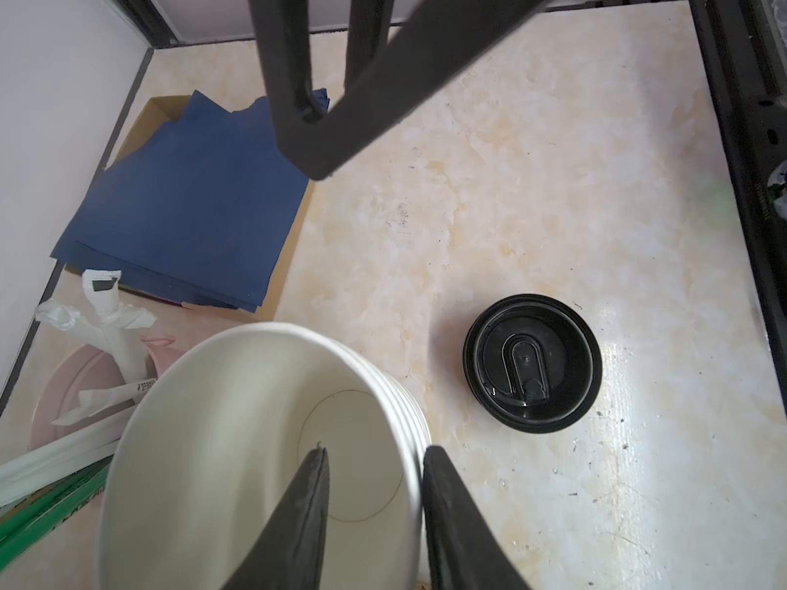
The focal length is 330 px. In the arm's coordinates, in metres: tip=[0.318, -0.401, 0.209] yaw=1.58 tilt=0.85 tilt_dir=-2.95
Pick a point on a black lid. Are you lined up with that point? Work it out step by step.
Black lid: at (530, 349)
Spot straight below the gripper: (420, 436)
Gap right in the image ≈ 0.091 m
Gap up in the image ≈ 0.060 m
Image right, in the arm's axes = (cos(yaw), sin(yaw)) = (cos(1.58), sin(1.58)) = (-0.009, 1.000)
Image up, in the arm's axes = (-sin(yaw), cos(yaw)) = (-1.000, -0.009)
Move = gap right × image right + gap up × image up = 0.091 × (-0.009, 1.000) + 0.060 × (-1.000, -0.009) = (-0.061, 0.090) m
Goal = tip + move = (0.318, -0.401) + (-0.061, 0.090) = (0.257, -0.311) m
Length of the move = √((-0.061)² + 0.090²) = 0.109 m
Lined up (within 0.02 m)? 0.109 ≥ 0.02, so no
